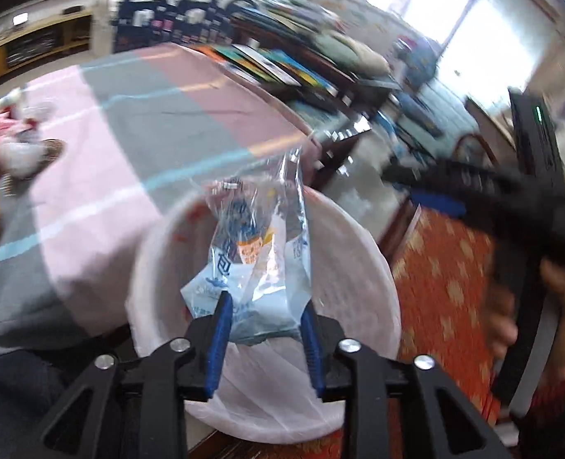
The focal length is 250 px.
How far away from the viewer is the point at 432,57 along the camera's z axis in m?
1.214

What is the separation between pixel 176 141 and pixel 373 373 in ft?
1.102

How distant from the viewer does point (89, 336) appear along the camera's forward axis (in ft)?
0.679

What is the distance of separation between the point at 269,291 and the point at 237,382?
0.798 feet

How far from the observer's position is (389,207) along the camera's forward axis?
4.263 ft

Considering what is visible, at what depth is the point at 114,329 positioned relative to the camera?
0.795 ft

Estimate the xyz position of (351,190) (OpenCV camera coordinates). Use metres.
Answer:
(0.347, -0.192, 1.226)

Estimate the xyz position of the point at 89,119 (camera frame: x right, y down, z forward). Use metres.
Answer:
(-0.284, -0.170, 0.271)

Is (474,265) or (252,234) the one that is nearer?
(252,234)

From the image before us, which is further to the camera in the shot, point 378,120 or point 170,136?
point 378,120

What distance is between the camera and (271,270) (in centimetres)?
11.6

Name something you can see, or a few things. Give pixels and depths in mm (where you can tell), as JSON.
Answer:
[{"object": "clear blue wrapper", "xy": [253, 267]}, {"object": "lined bin", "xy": [380, 275], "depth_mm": 293}]

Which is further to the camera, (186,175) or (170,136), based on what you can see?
(170,136)

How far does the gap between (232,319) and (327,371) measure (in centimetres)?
5.6

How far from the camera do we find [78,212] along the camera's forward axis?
0.197m

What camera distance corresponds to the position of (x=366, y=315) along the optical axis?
303 millimetres

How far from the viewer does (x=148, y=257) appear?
0.639 ft

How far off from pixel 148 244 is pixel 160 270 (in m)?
0.026
